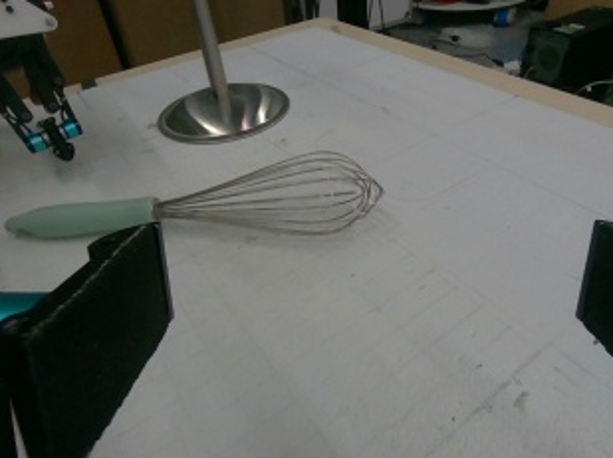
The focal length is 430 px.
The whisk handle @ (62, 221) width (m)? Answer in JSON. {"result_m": 0.024}
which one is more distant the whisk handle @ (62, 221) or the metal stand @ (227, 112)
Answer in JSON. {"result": "metal stand"}
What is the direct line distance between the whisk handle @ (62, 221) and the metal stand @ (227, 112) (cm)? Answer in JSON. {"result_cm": 20.9}
